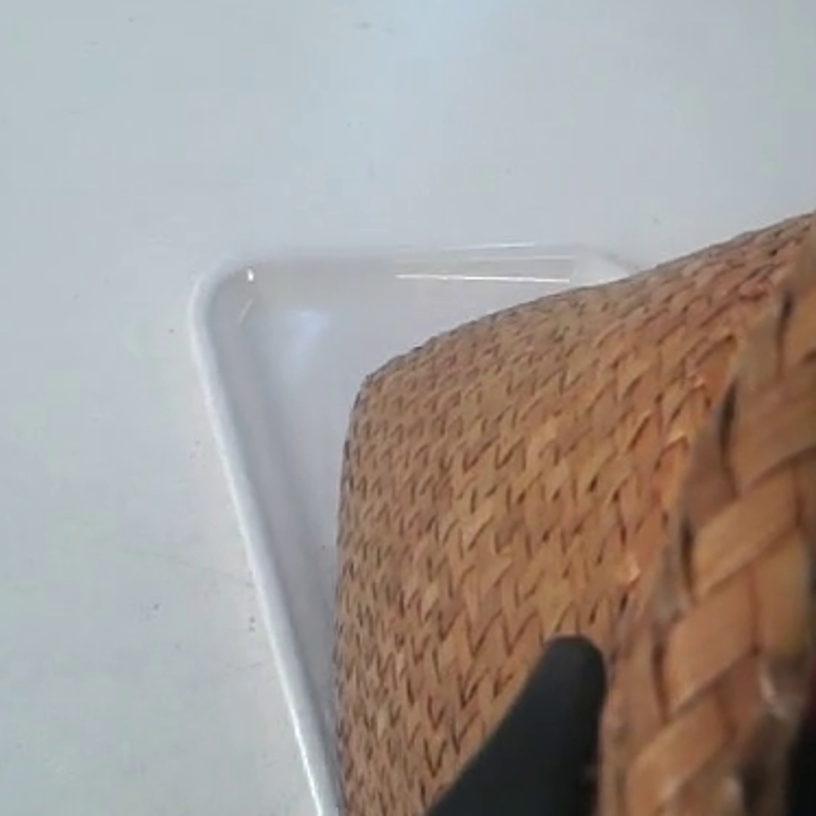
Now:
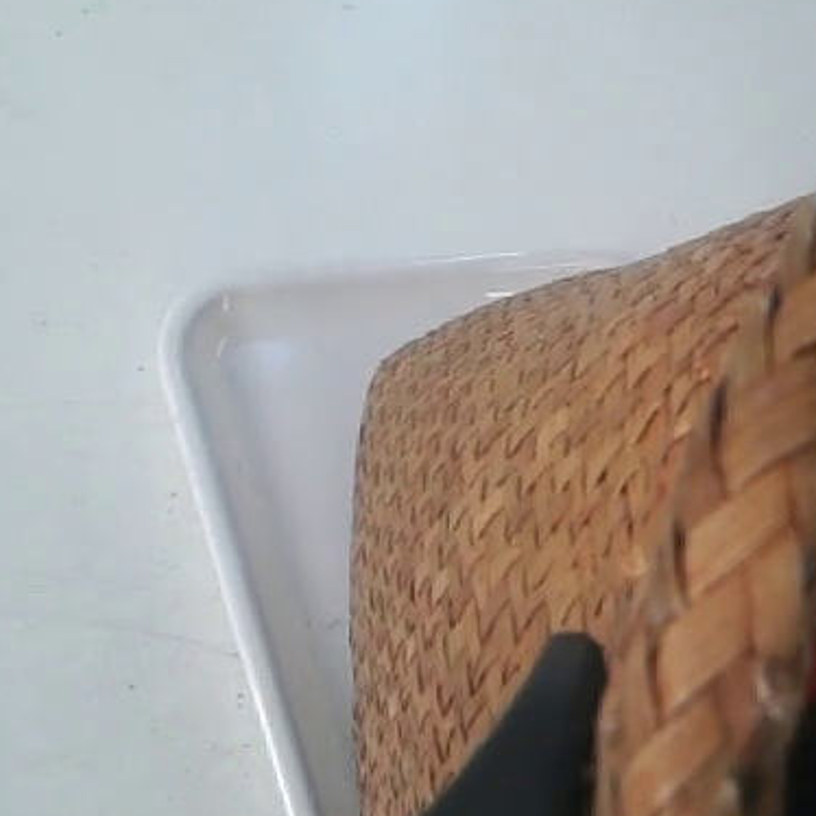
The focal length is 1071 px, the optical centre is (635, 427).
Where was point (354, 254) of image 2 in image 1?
[366, 238]
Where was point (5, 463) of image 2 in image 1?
[50, 406]
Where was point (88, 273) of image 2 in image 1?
[126, 245]
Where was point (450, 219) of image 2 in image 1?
[454, 212]
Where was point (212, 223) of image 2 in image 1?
[238, 206]
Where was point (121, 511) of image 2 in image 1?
[151, 454]
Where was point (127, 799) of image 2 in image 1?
[151, 704]
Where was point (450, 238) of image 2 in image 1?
[454, 229]
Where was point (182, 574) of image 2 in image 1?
[204, 512]
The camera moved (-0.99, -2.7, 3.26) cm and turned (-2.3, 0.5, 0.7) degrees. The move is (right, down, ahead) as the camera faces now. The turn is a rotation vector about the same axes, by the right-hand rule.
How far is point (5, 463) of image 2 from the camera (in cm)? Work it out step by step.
In image 1: (50, 406)
Lens distortion: small
With the camera's turn undone = (50, 406) rotated by (2.3, -0.5, -0.7) degrees = (36, 370)
Shift in y = 370 - 463 = -93 px
Pixels from centre = 370 - 427 = -57 px
Depth = (focal length × move down - pixels from centre × move ahead) / shift = (1071 × (-2.7) - (-57) × 3.26) / (-93) = (-2891.7 - (-185.82)) / (-93) = -2705.88 / (-93) = 29.1 cm
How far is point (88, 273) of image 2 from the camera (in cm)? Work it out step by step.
In image 1: (126, 245)
Lens distortion: small
With the camera's turn undone = (126, 245) rotated by (2.3, -0.5, -0.7) degrees = (108, 206)
Shift in y = 206 - 273 = -67 px
Pixels from centre = 206 - 427 = -221 px
Depth = (focal length × move down - pixels from centre × move ahead) / shift = (1071 × (-2.7) - (-221) × 3.26) / (-67) = (-2891.7 - (-720.46)) / (-67) = -2171.24 / (-67) = 32.4 cm
